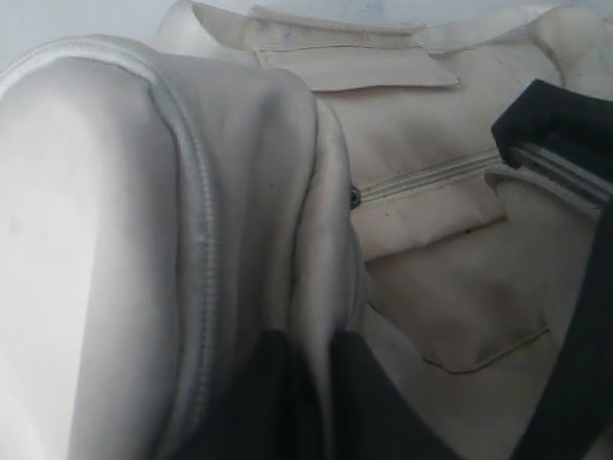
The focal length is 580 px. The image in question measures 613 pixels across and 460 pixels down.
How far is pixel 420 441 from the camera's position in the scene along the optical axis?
7.8 cm

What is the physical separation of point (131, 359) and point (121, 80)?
0.168 ft

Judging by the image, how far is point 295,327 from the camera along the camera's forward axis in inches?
4.54

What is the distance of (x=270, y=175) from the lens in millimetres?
126

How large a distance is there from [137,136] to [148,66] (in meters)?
0.016

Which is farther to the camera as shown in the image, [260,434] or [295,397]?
[295,397]

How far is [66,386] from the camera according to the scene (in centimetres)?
9.9

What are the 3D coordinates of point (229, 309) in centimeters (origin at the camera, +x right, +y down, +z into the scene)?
(-1.4, 1.4, 10.6)

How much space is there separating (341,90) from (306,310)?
20.3cm

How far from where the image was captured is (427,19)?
38.8 centimetres

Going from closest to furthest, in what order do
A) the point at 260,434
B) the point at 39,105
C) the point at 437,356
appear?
1. the point at 260,434
2. the point at 39,105
3. the point at 437,356

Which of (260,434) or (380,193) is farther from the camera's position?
(380,193)

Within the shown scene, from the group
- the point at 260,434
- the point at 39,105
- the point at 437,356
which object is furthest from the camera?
the point at 437,356

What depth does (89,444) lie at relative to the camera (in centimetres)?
9.3

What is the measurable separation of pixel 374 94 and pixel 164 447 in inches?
9.46

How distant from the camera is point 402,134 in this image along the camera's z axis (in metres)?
0.293

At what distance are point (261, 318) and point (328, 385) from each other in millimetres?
20

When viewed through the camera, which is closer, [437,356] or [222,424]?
[222,424]

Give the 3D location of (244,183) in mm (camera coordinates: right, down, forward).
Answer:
(-13, -9, 118)

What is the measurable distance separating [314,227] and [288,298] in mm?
17

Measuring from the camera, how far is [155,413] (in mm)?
93

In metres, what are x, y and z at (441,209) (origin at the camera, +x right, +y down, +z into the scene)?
(0.065, -0.010, 0.278)

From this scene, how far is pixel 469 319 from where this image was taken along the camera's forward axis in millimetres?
258
